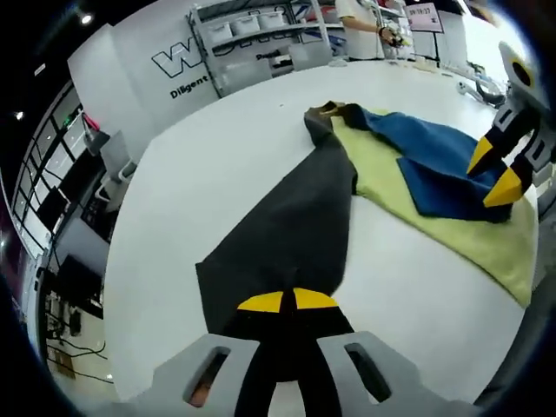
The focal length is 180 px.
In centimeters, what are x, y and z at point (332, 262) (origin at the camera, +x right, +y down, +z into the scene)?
(3.8, 4.2, 13.4)

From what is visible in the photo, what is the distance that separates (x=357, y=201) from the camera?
168 mm

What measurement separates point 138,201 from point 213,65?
1.94m

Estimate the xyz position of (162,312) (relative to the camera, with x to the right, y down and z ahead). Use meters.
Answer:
(-0.122, 0.105, 0.136)

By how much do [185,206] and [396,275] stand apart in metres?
0.26

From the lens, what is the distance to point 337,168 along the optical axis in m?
0.18

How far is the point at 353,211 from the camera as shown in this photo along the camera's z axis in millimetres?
162

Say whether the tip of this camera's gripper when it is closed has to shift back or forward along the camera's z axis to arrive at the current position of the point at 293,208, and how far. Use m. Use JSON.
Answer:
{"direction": "forward", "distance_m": 0.047}

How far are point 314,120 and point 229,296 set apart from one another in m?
0.24

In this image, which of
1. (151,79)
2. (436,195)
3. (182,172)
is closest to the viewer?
(436,195)

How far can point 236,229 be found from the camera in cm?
17.9

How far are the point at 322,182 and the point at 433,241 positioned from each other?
4.77 inches

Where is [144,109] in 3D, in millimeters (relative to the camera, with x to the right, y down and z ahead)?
(-1751, -1250, 1598)

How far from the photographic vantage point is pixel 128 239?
23.1 cm

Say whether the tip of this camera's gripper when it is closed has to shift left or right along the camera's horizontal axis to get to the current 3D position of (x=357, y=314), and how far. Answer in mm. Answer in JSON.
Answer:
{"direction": "right", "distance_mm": 54}

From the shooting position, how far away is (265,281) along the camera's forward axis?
0.13 meters

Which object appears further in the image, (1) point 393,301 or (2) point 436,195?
(2) point 436,195

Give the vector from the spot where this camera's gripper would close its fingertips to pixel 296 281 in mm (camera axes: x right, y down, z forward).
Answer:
(13, 3, 3)

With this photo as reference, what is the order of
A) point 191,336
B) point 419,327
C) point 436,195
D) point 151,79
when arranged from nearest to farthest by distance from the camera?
point 419,327 → point 191,336 → point 436,195 → point 151,79

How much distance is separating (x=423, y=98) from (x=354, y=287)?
1.706 feet

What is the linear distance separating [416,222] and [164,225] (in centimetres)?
30.0

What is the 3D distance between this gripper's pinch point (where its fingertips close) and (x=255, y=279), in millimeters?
22

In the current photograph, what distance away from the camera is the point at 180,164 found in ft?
1.14

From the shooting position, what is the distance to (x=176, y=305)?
139 millimetres

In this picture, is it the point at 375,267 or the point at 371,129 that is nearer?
the point at 375,267

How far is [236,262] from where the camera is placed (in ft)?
0.50
